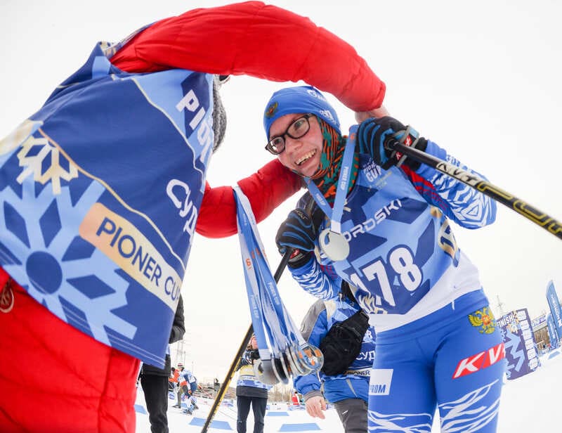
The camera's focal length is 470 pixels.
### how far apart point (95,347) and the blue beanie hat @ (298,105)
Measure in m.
0.783 m

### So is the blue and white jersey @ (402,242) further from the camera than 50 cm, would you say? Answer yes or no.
yes

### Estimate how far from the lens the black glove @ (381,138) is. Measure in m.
1.010 m

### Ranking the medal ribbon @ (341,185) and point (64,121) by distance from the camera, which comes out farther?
the medal ribbon @ (341,185)

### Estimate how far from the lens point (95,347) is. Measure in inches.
24.3 in

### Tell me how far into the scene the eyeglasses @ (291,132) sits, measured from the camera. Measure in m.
1.169 m

